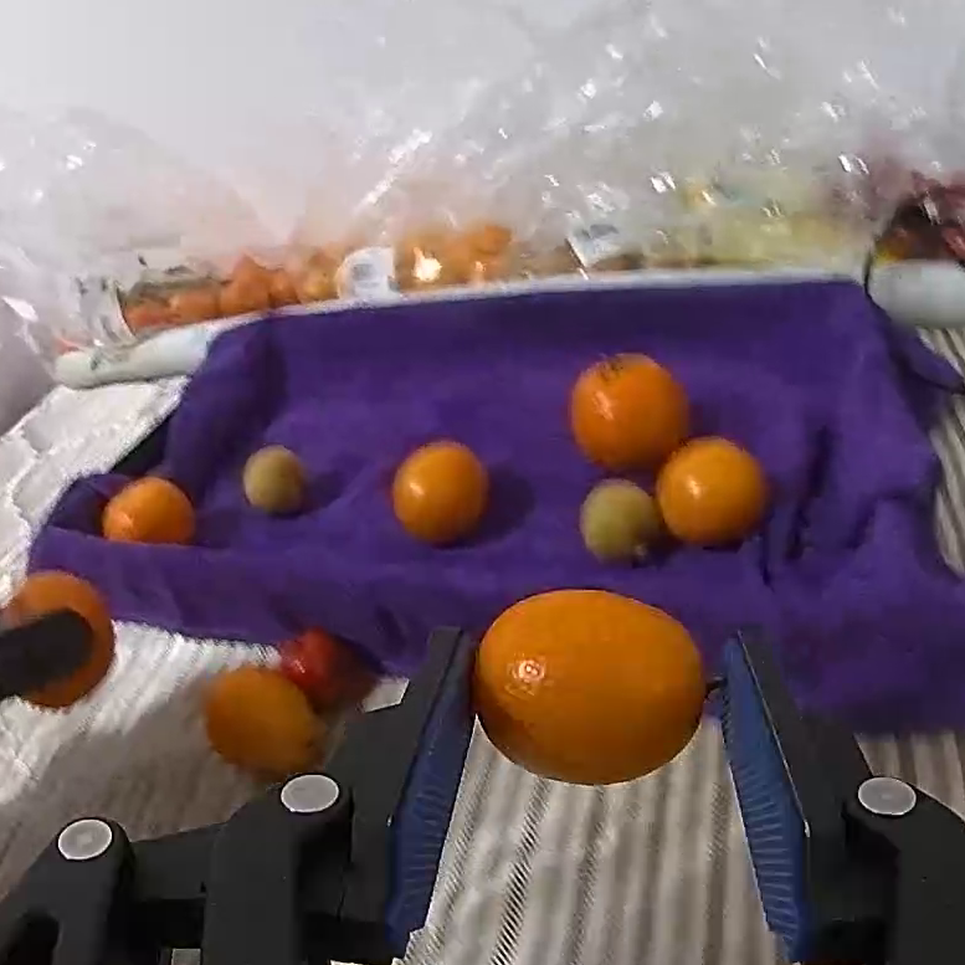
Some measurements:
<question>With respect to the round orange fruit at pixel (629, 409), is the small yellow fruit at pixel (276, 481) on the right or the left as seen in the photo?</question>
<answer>left</answer>
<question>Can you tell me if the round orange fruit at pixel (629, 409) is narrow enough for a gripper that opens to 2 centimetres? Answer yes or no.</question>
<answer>no</answer>
